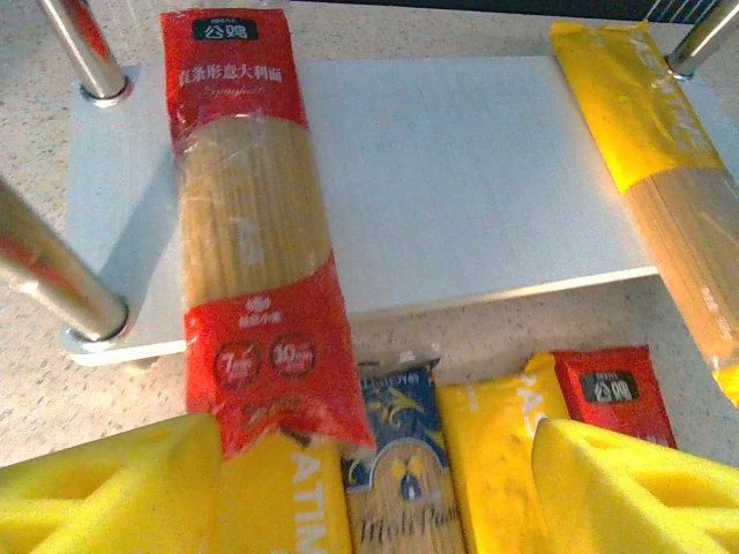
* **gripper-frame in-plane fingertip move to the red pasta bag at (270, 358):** 5 cm left; 5 cm down
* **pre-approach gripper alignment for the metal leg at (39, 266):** 12 cm left; 0 cm up
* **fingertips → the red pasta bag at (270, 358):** 12 cm
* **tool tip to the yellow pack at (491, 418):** 20 cm
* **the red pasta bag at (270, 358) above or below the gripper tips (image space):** above
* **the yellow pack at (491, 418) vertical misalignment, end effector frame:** 13 cm down
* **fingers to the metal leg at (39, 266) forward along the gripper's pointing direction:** 8 cm
